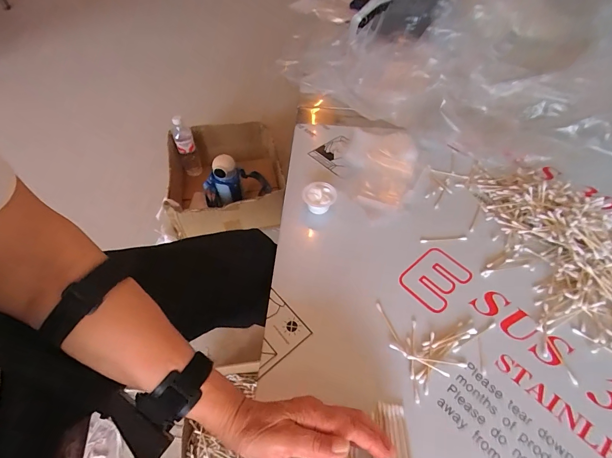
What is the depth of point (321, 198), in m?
0.511
